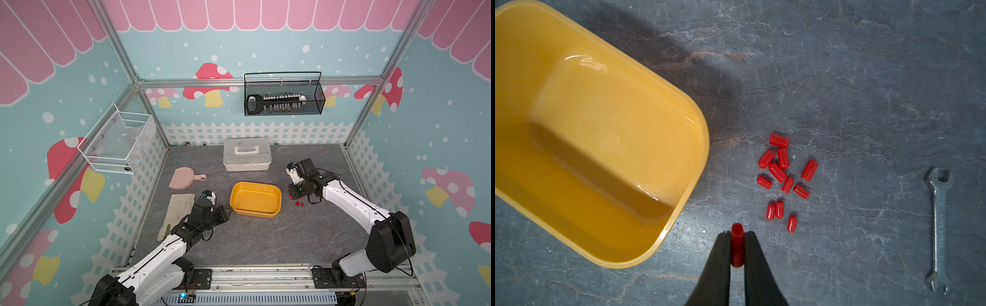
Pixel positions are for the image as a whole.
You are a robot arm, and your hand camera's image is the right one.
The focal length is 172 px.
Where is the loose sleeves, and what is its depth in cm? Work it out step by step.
Location: (777, 172)
Endpoints: (770, 163), (784, 180)
Span in the image = sqrt((784 - 770)**2 + (180 - 163)**2) = 22 px
Real span ~ 2.5 cm
Distance = focal length * real span / span in the image = 172 * 2.5 / 22 = 19.5 cm
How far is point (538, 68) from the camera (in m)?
0.204
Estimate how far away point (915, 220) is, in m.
0.206
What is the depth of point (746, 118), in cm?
21.5
